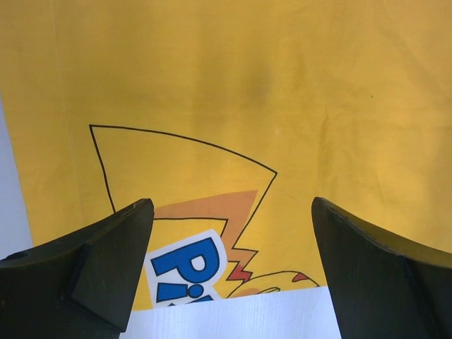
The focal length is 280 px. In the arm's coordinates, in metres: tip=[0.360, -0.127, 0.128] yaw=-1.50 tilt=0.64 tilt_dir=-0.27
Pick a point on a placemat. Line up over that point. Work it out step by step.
Placemat: pixel (247, 92)
Spot straight below the gripper: (204, 160)
Error right in the image ≈ 0.040 m
Error up in the image ≈ 0.059 m
Image right, in the arm's axes = (cos(yaw), sin(yaw)) = (cos(-1.50), sin(-1.50)) = (0.071, -0.997)
Image up, in the arm's axes = (-sin(yaw), cos(yaw)) = (0.997, 0.071)
Move = error right * image right + error up * image up = 0.040 * (0.071, -0.997) + 0.059 * (0.997, 0.071) = (0.062, -0.036) m
Goal = tip + move = (0.360, -0.127) + (0.062, -0.036) = (0.422, -0.163) m
Distance to move = sqrt(0.062^2 + (-0.036)^2) = 0.072 m
Already lined up (within 0.02 m)? 0.072 >= 0.02, so no
